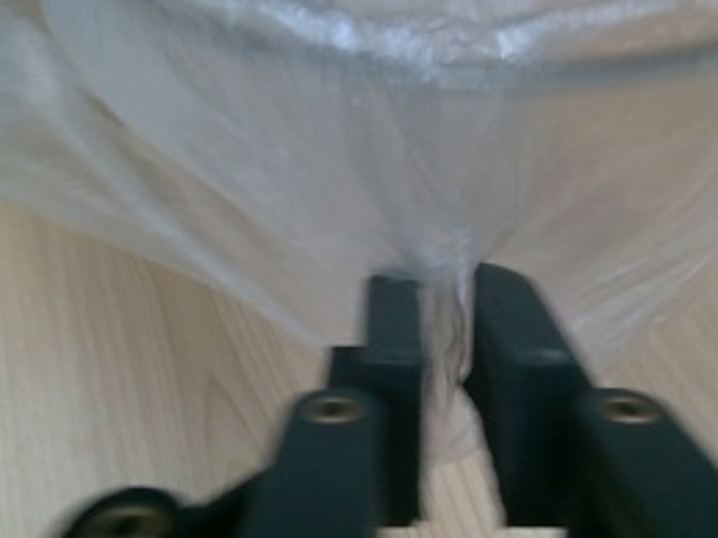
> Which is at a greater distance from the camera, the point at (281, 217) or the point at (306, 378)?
The point at (306, 378).
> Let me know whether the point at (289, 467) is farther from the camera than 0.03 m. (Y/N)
Y.
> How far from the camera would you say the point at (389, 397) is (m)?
0.076 m.
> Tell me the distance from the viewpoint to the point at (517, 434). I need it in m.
0.075 m.
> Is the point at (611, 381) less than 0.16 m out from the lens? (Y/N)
N.
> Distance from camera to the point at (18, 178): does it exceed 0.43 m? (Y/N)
N.
